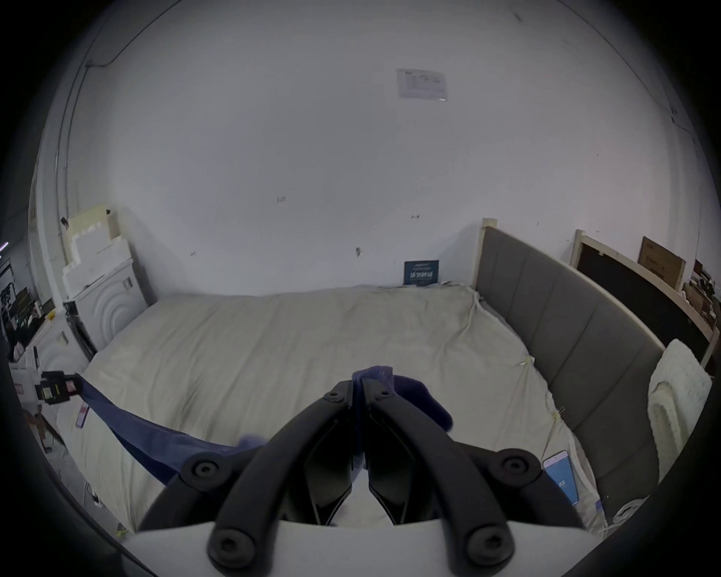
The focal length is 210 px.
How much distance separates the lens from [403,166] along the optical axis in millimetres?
829

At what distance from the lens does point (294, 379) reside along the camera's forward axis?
0.557 metres

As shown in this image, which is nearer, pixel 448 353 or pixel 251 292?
pixel 448 353

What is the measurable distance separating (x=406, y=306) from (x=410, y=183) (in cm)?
54.6

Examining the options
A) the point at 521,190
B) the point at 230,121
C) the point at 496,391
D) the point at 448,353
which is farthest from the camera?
the point at 521,190

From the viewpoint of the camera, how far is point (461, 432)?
375mm

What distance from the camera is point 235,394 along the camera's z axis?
496 millimetres

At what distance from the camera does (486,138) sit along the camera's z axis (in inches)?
28.70

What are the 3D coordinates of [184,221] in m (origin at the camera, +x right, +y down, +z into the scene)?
(-1.029, -0.397, 0.921)

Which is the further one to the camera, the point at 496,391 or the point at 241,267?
the point at 241,267

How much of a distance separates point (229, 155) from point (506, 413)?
1.440 meters

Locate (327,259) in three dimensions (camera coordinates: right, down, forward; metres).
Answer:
(-0.164, -0.145, 1.032)

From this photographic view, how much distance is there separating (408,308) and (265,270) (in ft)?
2.458

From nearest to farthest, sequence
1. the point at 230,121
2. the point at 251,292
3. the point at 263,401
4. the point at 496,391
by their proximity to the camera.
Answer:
the point at 496,391
the point at 263,401
the point at 230,121
the point at 251,292

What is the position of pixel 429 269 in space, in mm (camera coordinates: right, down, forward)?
(345, -100, 1044)

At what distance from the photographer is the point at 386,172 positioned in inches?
33.32

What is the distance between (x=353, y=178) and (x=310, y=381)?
0.812 meters

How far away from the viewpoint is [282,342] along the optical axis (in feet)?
2.310

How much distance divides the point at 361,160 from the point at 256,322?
83.0cm

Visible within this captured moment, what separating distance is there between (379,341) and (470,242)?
2.289 feet

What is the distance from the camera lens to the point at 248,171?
83.0cm

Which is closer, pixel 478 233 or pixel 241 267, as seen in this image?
pixel 478 233

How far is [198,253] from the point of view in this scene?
1.012 meters
